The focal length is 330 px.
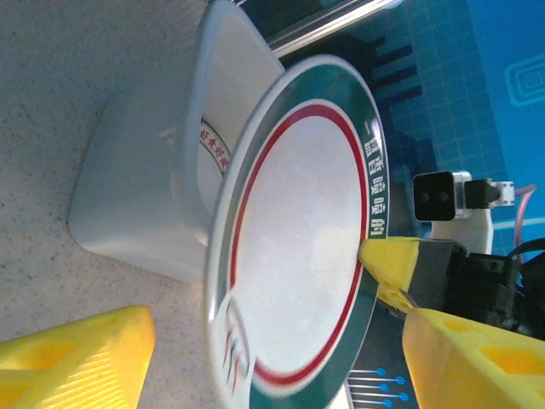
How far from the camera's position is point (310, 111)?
0.16 m

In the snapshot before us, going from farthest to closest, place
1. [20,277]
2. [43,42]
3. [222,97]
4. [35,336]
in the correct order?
[222,97]
[43,42]
[20,277]
[35,336]

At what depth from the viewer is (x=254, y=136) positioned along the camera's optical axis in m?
0.11

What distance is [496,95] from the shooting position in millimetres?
595

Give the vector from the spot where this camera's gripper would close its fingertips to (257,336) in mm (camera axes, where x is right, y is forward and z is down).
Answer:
(-8, 57, 26)

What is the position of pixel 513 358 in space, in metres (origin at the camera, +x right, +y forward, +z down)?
(0.051, 0.069, 0.033)

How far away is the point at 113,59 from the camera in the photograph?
15.38 inches

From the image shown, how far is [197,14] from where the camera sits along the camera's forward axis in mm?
558

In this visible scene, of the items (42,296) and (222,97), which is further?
(222,97)

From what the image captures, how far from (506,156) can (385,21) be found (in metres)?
0.35

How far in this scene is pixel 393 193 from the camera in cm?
70.3

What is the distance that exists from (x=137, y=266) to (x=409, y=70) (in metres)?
0.62

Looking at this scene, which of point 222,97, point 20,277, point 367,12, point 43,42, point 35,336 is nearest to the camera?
point 35,336

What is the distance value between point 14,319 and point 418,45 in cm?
74.7

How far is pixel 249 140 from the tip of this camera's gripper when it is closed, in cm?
5.7

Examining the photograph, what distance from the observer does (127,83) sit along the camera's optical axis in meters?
0.40

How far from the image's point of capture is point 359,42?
705mm

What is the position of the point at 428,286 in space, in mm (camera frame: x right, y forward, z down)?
(107, 225, 56)

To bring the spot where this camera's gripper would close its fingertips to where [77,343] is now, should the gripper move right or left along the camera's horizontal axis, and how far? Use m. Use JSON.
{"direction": "left", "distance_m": 0.043}

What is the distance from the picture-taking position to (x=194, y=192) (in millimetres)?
205

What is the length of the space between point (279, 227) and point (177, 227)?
0.09 m

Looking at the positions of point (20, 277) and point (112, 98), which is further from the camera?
point (112, 98)

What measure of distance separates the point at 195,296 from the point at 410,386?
0.56m

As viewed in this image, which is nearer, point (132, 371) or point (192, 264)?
point (132, 371)

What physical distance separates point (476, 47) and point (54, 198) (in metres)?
0.71

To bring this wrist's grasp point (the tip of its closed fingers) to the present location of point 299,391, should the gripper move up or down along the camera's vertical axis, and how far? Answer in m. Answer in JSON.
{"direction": "down", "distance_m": 0.065}

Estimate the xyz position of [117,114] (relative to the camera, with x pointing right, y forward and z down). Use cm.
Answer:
(-14.1, 30.0, -8.1)
